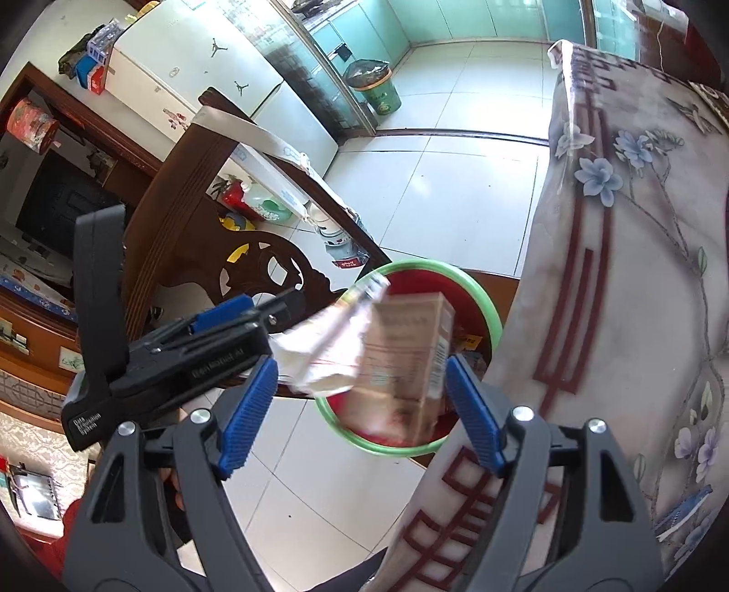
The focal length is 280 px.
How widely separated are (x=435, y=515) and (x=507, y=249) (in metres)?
0.979

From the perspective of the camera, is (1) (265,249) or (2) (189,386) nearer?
(2) (189,386)

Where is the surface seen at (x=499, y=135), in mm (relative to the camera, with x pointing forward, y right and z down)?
(1144, 683, -754)

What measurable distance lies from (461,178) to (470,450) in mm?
1216

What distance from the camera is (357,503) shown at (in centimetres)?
84.6

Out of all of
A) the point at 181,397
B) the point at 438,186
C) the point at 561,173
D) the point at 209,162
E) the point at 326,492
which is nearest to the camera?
the point at 181,397

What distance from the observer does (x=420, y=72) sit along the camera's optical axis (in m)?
1.663

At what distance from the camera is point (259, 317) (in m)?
0.152

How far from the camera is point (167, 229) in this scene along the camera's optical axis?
0.312 m

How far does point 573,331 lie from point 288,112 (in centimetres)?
156.5

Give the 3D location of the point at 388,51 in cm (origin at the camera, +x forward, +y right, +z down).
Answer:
(171.0, 20.8, -193.6)

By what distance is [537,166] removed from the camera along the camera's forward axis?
0.993 m

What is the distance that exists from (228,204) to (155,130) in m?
0.718

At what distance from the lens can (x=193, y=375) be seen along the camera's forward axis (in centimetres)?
10.3

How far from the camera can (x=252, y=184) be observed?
1.460m

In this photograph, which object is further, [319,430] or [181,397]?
[319,430]

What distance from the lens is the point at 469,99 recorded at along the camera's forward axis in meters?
1.332

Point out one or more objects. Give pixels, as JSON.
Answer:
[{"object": "brown carton", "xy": [405, 360]}, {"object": "floral cloth", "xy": [638, 296]}, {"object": "wrapper", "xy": [328, 351]}]
